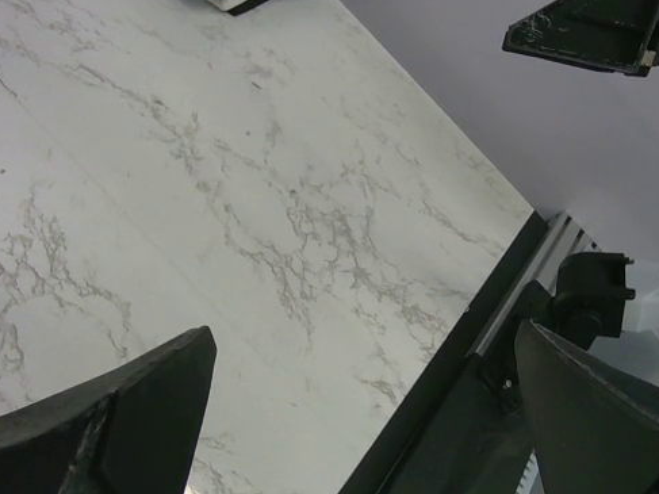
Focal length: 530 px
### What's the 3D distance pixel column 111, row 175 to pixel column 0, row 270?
0.124 metres

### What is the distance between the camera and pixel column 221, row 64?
0.622 metres

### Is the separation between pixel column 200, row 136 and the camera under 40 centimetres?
no

